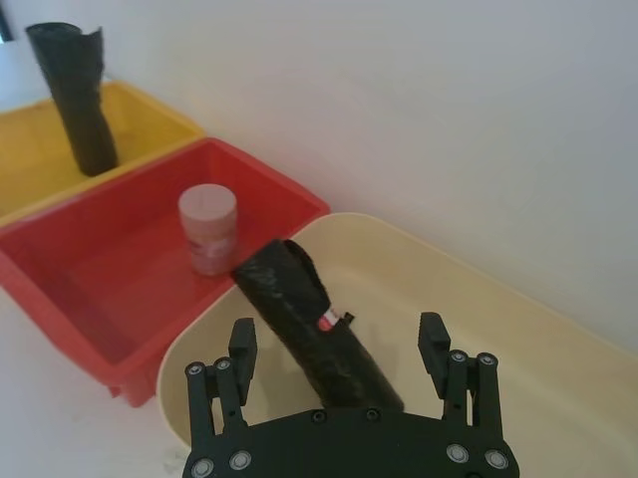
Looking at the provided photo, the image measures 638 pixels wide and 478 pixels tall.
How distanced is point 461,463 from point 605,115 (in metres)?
0.290

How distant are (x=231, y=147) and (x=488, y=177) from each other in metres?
0.268

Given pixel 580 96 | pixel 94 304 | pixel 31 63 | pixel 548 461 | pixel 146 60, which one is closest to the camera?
pixel 580 96

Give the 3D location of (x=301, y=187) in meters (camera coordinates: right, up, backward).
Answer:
(-0.018, 0.052, -0.406)

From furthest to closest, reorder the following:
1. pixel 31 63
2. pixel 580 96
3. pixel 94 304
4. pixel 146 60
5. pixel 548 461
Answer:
pixel 31 63
pixel 146 60
pixel 94 304
pixel 548 461
pixel 580 96

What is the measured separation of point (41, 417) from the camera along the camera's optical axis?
0.286 meters

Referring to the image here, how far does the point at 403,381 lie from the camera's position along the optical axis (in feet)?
1.136

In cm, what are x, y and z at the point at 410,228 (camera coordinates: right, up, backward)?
(10.1, 1.1, -43.9)

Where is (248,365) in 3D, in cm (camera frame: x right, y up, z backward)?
(-2.8, -5.0, -15.3)

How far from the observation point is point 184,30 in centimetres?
49.7

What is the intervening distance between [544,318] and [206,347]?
0.278m

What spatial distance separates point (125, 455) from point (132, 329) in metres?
0.104

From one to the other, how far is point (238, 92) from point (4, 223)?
0.958 ft

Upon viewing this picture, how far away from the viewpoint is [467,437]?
0.102 m

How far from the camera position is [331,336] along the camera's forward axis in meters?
0.244

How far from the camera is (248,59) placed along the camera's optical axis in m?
0.458

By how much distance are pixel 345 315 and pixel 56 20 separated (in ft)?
2.373

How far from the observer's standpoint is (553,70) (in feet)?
0.938

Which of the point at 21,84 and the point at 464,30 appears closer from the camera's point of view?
the point at 464,30

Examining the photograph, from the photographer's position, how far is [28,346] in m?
0.321

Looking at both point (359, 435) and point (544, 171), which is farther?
point (544, 171)

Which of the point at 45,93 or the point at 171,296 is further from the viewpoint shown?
the point at 45,93

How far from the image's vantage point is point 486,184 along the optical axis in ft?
1.182
